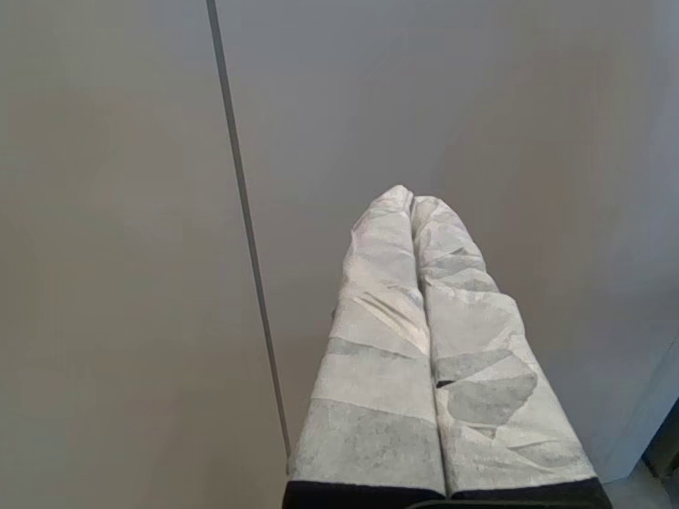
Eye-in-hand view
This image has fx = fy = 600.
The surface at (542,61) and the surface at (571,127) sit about 2.6 inches from each other.
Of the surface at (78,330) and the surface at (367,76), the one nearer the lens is the surface at (367,76).
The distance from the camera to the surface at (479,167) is 17.2 inches.
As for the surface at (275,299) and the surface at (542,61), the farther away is the surface at (275,299).
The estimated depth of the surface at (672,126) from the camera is 17.7 inches.
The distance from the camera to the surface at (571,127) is 16.9 inches.
